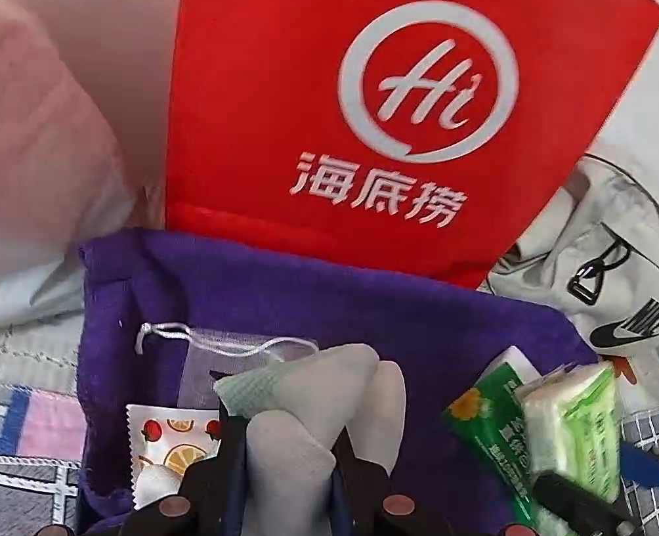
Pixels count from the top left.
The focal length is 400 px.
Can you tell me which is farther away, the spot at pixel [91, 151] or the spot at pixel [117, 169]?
the spot at pixel [117, 169]
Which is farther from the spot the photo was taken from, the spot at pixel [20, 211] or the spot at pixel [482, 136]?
the spot at pixel [482, 136]
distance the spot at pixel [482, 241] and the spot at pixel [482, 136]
8.1 cm
